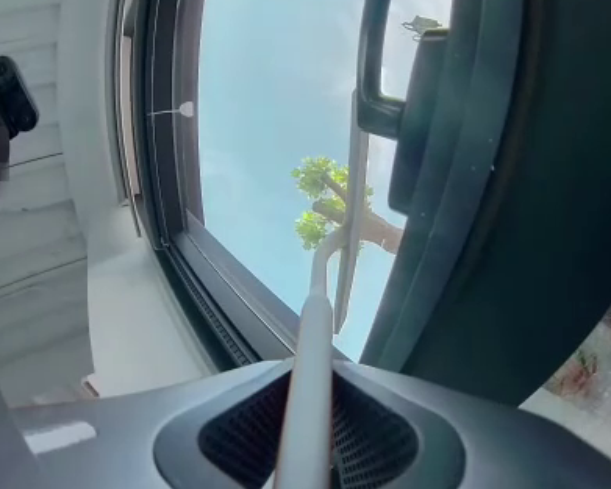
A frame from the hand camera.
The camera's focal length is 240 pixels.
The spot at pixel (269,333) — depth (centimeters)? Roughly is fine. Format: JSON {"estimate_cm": 44}
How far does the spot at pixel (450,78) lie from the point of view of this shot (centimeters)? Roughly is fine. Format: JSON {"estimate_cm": 8}
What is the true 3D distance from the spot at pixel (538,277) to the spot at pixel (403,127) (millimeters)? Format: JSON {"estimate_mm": 106}
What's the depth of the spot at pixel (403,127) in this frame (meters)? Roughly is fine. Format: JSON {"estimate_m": 0.12}
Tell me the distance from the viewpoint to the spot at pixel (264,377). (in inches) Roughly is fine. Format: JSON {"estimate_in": 3}
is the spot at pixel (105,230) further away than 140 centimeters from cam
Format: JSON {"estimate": false}
